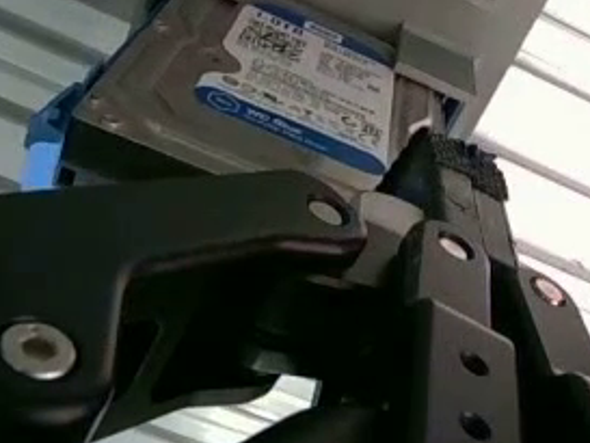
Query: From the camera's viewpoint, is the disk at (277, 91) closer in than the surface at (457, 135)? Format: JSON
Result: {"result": true}
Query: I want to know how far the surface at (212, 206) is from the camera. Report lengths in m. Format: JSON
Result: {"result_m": 0.103}
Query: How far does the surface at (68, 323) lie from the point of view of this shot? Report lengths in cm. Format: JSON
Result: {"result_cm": 7.8}
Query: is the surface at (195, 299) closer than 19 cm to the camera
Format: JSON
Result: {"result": true}
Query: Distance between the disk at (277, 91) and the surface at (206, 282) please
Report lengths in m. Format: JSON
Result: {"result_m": 0.175}
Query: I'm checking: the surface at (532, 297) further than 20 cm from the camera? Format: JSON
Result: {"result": false}
